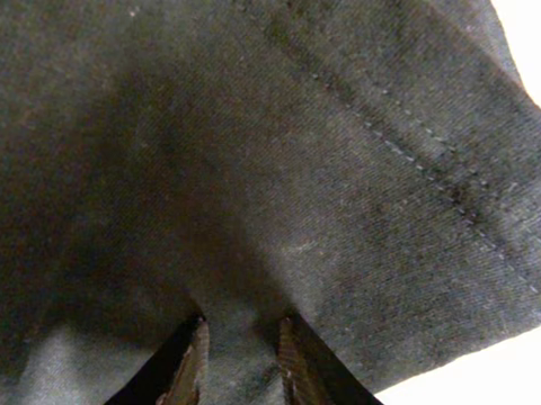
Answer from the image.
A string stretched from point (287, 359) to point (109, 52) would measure 76mm.
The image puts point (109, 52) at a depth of 66mm.
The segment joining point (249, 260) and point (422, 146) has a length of 45mm.
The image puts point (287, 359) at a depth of 86mm.
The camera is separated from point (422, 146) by 80mm.
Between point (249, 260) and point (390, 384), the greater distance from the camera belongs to point (390, 384).
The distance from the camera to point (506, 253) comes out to 90mm.
